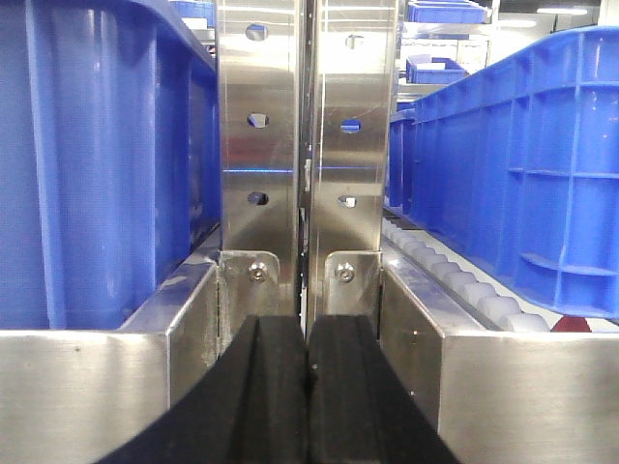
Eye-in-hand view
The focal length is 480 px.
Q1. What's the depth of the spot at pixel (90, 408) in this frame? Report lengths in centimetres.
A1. 18.7 centimetres

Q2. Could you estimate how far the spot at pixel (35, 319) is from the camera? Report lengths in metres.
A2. 0.225 metres

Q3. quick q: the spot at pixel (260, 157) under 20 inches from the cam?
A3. Yes

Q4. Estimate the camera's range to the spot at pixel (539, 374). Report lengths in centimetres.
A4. 19.7 centimetres

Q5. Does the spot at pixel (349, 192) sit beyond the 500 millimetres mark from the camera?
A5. No

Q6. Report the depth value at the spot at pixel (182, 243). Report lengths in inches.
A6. 13.0 inches

